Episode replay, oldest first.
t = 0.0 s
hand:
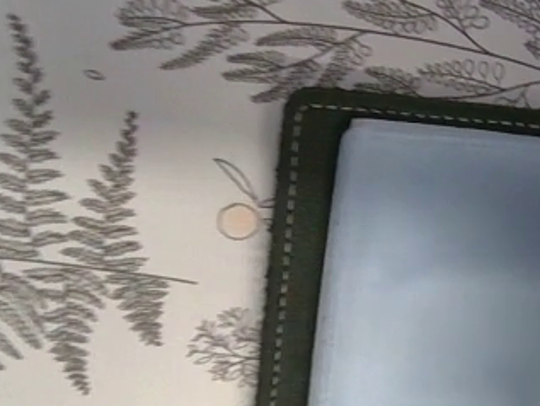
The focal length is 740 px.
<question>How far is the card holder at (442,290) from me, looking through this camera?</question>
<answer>6.2 inches</answer>
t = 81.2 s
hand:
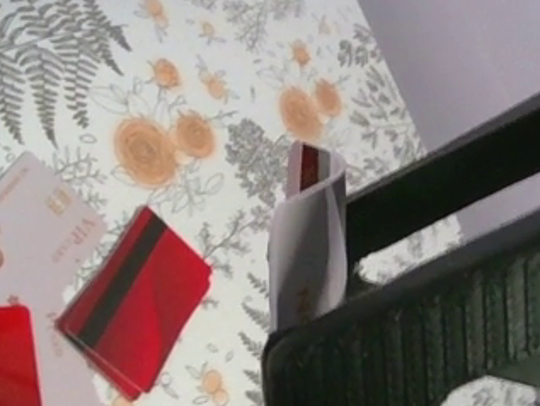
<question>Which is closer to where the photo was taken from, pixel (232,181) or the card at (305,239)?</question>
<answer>the card at (305,239)</answer>
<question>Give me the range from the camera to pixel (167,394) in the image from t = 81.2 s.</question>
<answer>14.5 inches</answer>
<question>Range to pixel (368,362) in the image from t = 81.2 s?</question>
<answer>2.5 inches</answer>
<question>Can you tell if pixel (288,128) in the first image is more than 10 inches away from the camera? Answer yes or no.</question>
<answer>no</answer>
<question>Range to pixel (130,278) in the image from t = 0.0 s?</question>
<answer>6.2 inches</answer>
